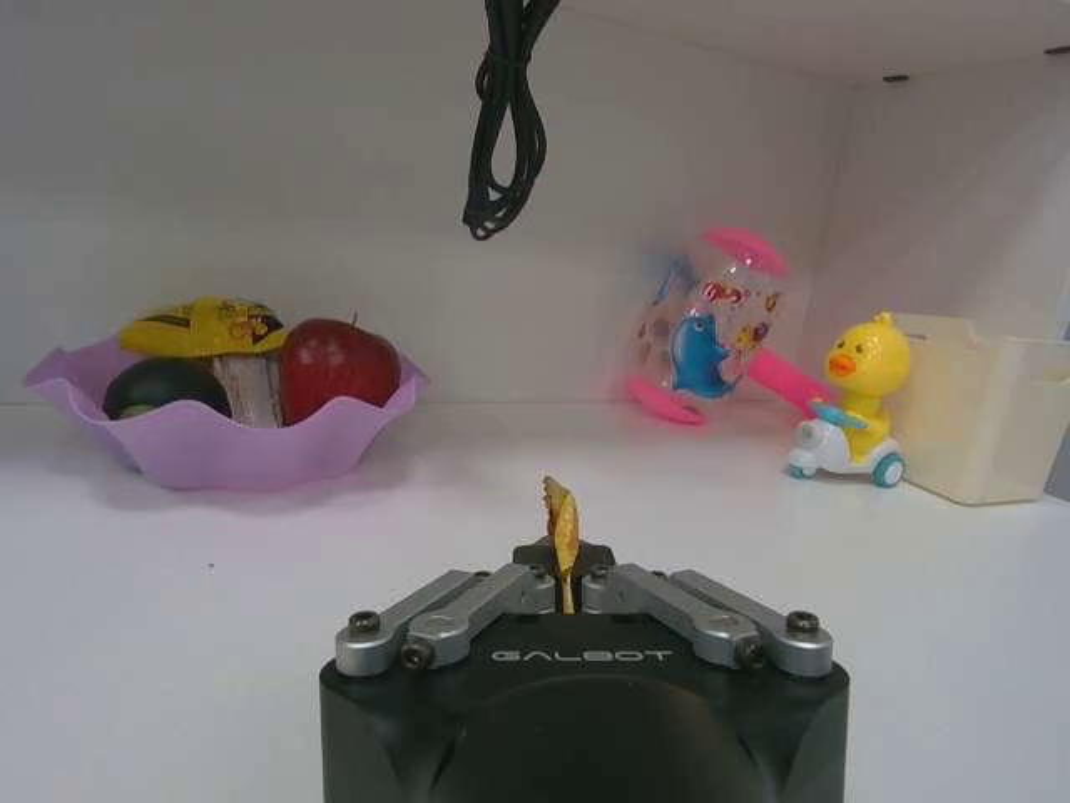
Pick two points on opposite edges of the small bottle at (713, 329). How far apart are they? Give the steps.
True size ≈ 10.1 cm
Opposite edges: (656, 294), (753, 354)
Size in pixels = √((753 − 656)² + (354 − 294)²) = 114 px
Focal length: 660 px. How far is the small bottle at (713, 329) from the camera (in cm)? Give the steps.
Depth = focal length × true size / size in pixels = 660 × 10.1 / 114 = 58.5 cm
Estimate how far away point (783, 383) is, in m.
0.63
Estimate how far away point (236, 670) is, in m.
0.23
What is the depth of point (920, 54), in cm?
54.0
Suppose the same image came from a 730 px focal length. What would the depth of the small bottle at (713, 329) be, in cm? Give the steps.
Depth = focal length × true size / size in pixels = 730 × 10.1 / 114 = 64.7 cm
